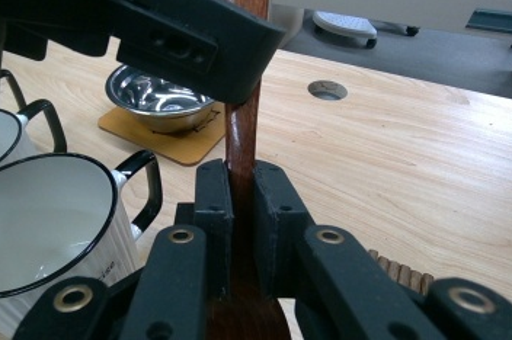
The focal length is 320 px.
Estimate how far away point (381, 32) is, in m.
1.926
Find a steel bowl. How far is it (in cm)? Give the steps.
Position in the image: (138, 90)
Endpoints: (107, 85), (203, 122)
Apparent size = sqrt((203 - 107)^2 + (122 - 85)^2) = 103 px
Physical size ≈ 10.9 cm
Distance = focal length * physical size / apparent size = 320 * 10.9 / 103 = 33.9 cm
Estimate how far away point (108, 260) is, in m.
0.154
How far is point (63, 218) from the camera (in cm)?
20.4
